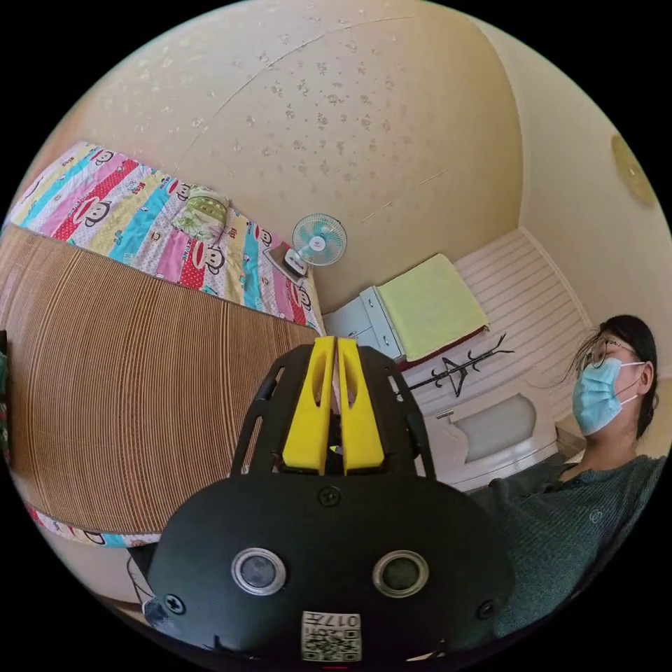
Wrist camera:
- How far is the point at (x=481, y=388) from the point at (x=495, y=251) (m)? A rough figure will do. Leave out the unit.
= 2.0
- Point to a coat rack.
= (x=458, y=367)
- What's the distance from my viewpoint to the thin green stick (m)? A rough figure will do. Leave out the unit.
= Not found
- Where in the image do you see the small fan, and how far from the camera (in m)?
= (x=318, y=241), 1.4 m
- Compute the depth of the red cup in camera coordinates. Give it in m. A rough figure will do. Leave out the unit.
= Can't see any red cup
